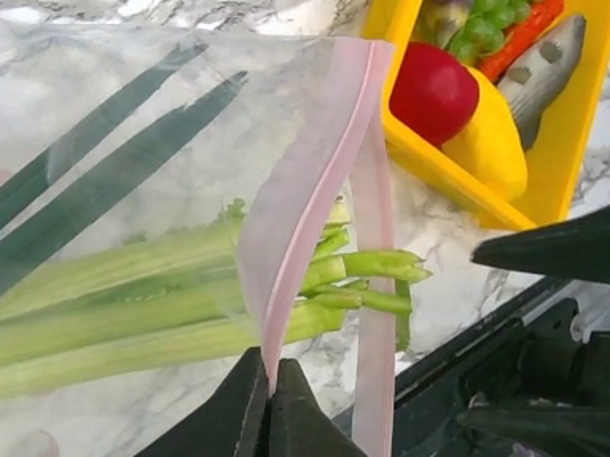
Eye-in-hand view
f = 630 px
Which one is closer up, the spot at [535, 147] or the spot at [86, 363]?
It's the spot at [86, 363].
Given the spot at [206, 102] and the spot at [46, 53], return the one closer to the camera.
Pretty sure it's the spot at [46, 53].
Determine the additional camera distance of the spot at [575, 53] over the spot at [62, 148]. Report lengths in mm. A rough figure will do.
Approximately 228 millimeters.
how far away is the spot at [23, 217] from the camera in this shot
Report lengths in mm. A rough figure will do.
Close to 333 millimeters.
